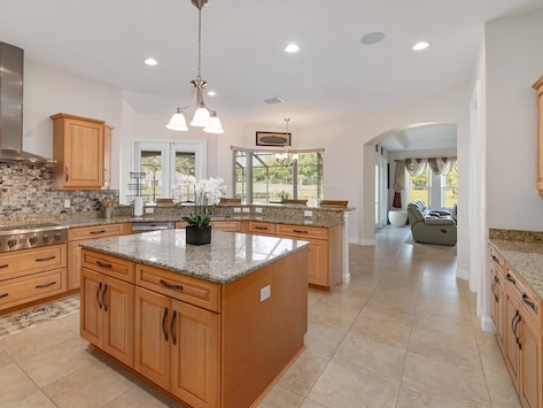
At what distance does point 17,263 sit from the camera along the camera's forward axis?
278 centimetres

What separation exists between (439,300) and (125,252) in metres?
3.63

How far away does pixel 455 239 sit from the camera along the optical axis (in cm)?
709

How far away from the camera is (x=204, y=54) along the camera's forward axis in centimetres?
329

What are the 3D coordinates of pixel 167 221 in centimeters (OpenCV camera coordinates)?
(-158, 25, 415)

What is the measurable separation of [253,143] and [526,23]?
5.34 m

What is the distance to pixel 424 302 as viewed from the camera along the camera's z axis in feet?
12.2

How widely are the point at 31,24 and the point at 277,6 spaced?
237 cm

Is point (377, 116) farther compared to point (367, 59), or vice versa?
point (377, 116)

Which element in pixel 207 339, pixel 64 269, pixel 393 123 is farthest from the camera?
pixel 393 123

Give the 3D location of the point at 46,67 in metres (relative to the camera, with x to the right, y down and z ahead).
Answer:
(-2.99, -1.81, 3.42)

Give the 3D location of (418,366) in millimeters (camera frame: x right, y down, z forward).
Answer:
(1096, 1232, 2421)

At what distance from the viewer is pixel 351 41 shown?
3159mm

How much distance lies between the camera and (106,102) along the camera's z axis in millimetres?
4175

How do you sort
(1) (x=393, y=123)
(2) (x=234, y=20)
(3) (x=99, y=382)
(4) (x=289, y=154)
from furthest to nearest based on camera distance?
1. (4) (x=289, y=154)
2. (1) (x=393, y=123)
3. (2) (x=234, y=20)
4. (3) (x=99, y=382)

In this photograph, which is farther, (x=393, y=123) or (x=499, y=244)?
(x=393, y=123)

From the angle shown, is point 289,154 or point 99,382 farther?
point 289,154

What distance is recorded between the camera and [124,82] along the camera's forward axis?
406cm

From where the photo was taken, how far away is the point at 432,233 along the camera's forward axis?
7.30 meters

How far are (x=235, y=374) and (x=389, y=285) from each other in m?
3.22

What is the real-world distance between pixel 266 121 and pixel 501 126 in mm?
4940

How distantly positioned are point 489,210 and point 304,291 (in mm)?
1921

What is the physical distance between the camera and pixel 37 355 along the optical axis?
217cm
